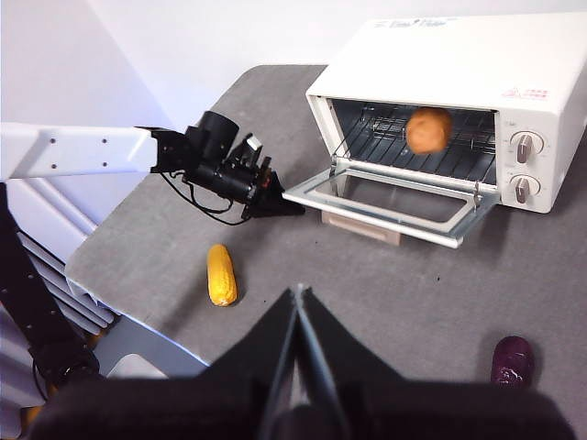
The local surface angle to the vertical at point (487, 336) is 90 deg.
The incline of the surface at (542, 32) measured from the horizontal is 2 deg.
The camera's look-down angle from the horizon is 45 deg.
